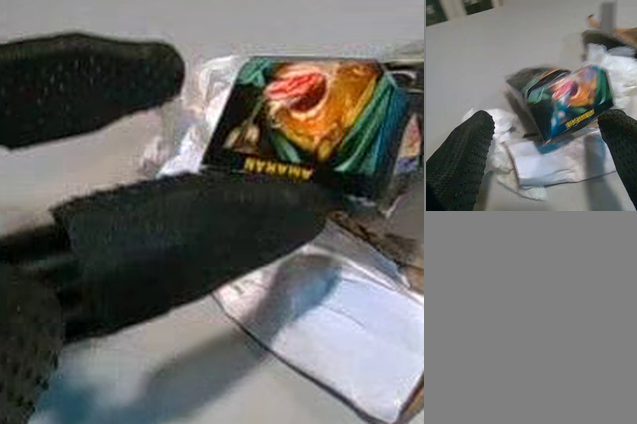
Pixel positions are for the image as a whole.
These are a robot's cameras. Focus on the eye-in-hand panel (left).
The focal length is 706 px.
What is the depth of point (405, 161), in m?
0.148
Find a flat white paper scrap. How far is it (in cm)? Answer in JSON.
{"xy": [344, 328], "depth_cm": 15.2}
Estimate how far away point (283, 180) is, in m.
0.147
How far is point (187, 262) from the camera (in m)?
0.131
